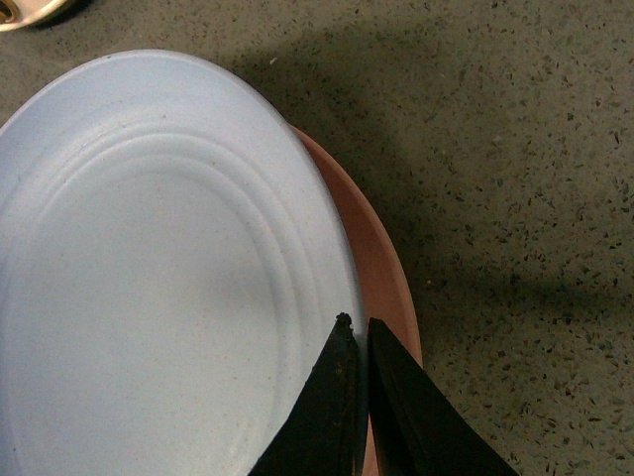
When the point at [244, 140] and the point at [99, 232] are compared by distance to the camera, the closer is the point at [244, 140].
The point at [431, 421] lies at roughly 2.6 inches from the camera.
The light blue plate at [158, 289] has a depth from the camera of 5.8 inches.
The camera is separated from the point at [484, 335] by 5.6 inches.
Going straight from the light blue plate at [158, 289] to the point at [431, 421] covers 4.5 inches.
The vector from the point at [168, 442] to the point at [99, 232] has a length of 3.5 inches.
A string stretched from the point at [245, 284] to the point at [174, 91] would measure 3.0 inches.
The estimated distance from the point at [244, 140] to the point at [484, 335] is 4.4 inches.
